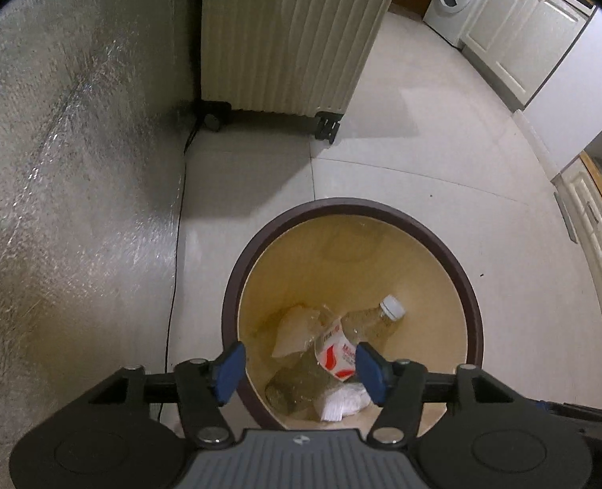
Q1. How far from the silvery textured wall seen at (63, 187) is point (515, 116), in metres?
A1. 1.828

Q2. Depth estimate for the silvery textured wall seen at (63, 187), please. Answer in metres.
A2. 0.151

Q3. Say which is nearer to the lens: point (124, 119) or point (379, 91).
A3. point (124, 119)

